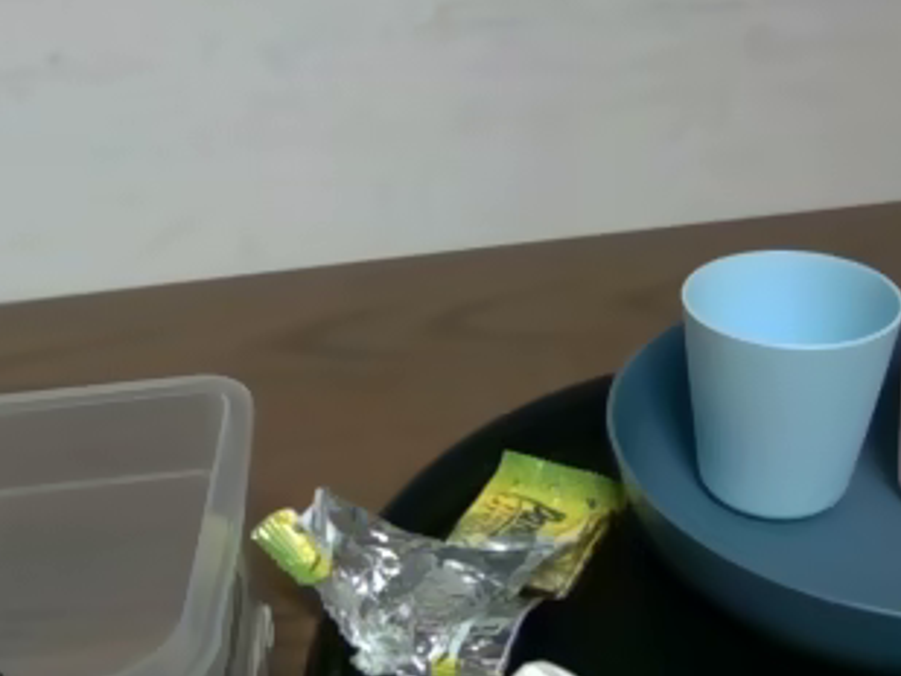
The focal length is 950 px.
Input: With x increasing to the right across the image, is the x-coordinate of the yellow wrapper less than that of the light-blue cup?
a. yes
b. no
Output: a
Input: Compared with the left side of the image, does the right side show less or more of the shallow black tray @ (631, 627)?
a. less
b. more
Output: b
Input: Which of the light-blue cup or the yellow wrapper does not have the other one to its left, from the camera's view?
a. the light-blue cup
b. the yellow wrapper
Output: b
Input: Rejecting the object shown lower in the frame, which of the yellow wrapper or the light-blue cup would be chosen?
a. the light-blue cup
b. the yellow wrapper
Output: a
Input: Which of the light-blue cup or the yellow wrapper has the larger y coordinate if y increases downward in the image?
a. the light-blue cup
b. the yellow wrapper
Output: b
